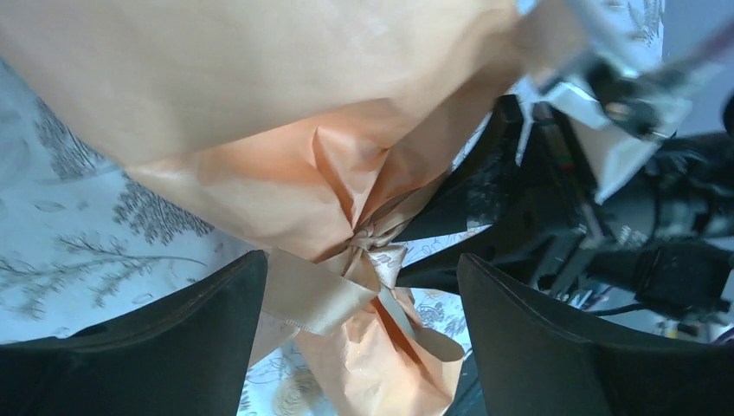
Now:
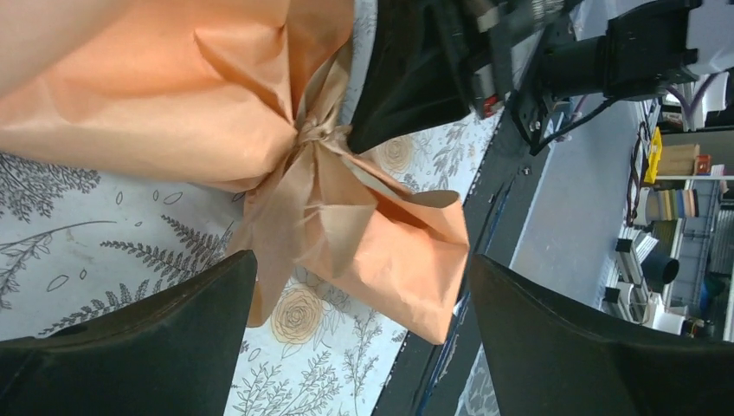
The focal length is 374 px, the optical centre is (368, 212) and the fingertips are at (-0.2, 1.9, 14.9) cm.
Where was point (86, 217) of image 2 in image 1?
[189, 255]
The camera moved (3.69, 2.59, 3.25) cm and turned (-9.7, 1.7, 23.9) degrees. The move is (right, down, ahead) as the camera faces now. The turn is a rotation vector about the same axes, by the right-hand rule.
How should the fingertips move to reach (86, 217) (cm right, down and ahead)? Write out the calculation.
In image 1: (189, 255)
Lens distortion: small
Corrected for the turn = (189, 255) rotated by (9.7, -1.7, -23.9) degrees = (199, 264)
Disparity in x = 199 - 86 = 113 px
Pixels from centre = 199 - 368 = -169 px
Depth = (focal length · move right - pixels from centre · move ahead) / disparity = (374 · 3.69 - (-169) · 3.25) / 113 = (1380.06 - (-549.25)) / 113 = 1929.31 / 113 = 17.1 cm
Right of the camera ≈ -13.1 cm
Down from the camera ≈ 0.3 cm
From the fingertips = (right, down, depth) - fingertips = (-13.1, 0.3, 17.1) - (-0.2, 1.9, 14.9) = (-12.9, -1.6, 2.2) cm
Between the fingers? no
